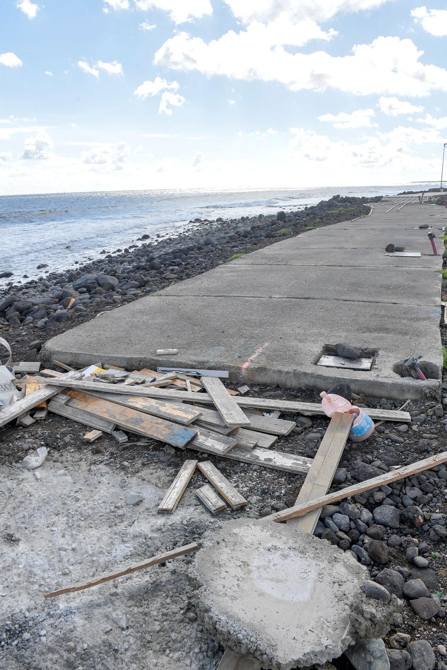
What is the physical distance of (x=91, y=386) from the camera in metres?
3.99

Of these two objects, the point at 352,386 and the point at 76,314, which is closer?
the point at 352,386

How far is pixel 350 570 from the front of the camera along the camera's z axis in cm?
213

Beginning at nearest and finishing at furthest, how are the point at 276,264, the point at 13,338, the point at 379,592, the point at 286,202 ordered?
the point at 379,592 → the point at 13,338 → the point at 276,264 → the point at 286,202

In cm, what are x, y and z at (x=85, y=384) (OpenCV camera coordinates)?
(-115, 41, 402)

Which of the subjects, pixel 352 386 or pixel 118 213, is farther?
pixel 118 213

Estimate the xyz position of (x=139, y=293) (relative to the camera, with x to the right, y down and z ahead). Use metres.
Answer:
(-1.57, -0.77, 8.99)

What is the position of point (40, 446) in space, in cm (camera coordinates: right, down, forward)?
(-133, 81, 350)

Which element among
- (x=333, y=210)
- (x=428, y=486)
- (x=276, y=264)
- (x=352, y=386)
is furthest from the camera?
(x=333, y=210)

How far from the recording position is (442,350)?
418 centimetres

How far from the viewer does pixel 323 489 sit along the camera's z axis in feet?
9.29

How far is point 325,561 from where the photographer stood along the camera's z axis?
7.13ft

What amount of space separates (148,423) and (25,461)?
2.85 ft

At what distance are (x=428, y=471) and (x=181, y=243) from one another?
17.2 metres

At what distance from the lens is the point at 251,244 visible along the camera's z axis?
1527cm

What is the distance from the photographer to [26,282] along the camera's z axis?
13188 mm

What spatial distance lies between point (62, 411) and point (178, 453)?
1145 mm

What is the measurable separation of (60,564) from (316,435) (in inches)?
72.6

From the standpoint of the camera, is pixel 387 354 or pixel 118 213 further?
pixel 118 213

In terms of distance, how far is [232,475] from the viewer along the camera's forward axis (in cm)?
308

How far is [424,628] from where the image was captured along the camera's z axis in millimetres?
2068

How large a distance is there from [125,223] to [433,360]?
34.6 meters

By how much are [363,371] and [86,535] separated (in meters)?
2.52
